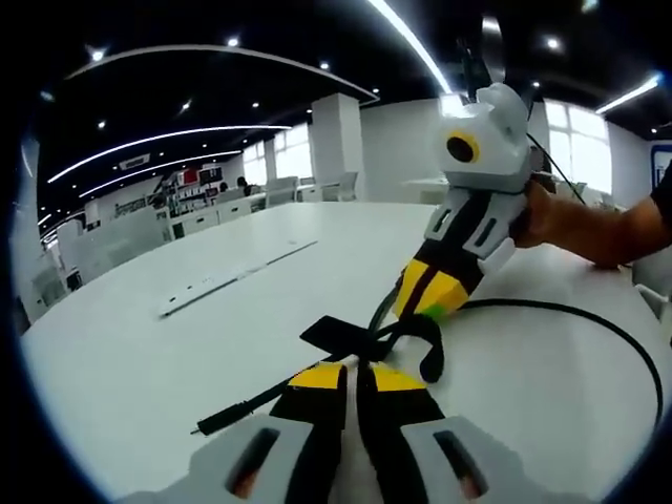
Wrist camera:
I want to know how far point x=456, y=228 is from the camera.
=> 0.16 meters
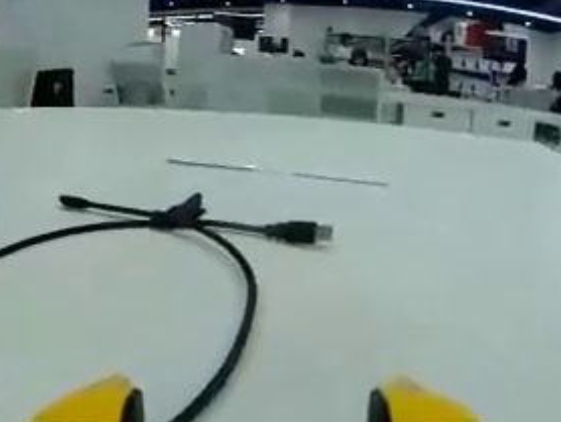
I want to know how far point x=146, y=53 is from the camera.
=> 2.60 meters
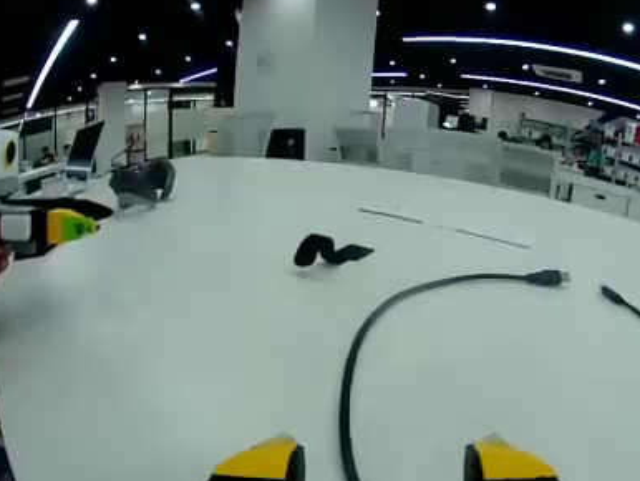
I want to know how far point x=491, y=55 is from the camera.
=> 4.87 meters
